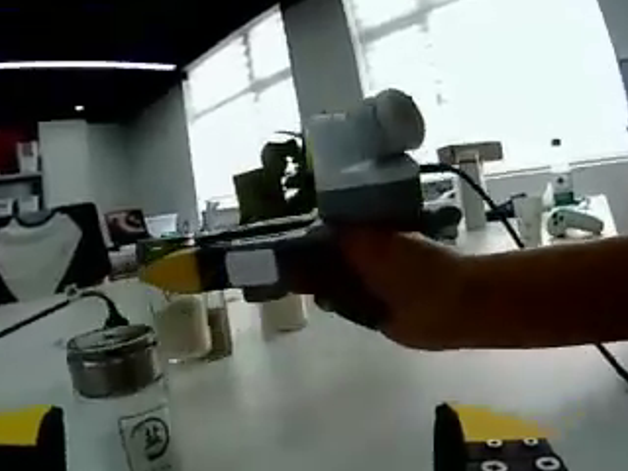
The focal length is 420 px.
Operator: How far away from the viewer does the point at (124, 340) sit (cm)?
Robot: 16.3
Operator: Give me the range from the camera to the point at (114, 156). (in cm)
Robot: 495.5
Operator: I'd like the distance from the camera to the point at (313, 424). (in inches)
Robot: 9.5
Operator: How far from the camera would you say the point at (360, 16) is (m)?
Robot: 2.717
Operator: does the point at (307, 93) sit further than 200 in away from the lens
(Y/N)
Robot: N.
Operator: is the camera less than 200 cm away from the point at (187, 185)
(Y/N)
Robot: N.
